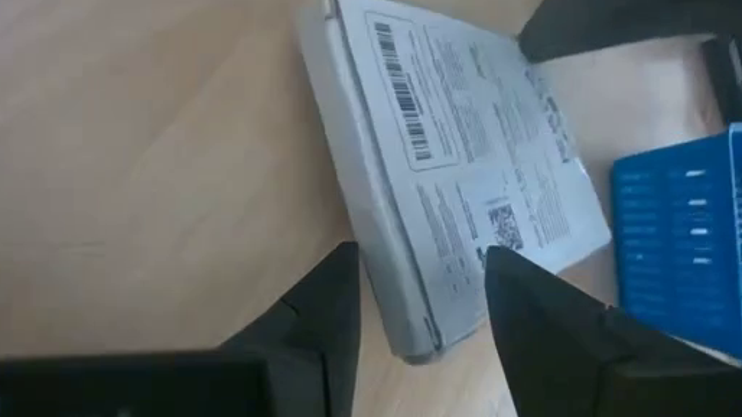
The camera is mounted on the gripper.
how much distance between gripper fingers and the blue basket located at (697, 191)
A. 0.086 meters
B. 0.173 meters
Answer:
B
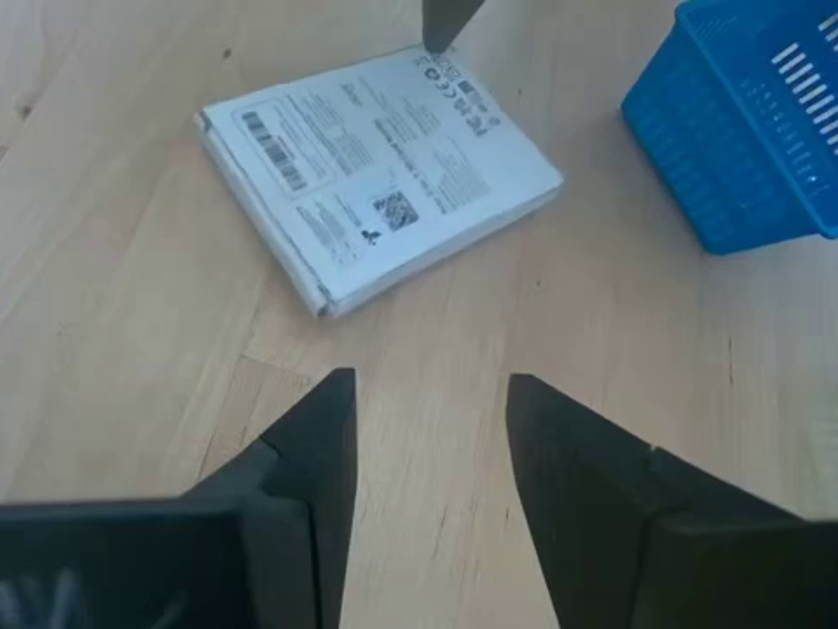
how much distance between gripper fingers and the blue basket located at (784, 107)
A. 0.332 meters
B. 0.230 meters
Answer:
A
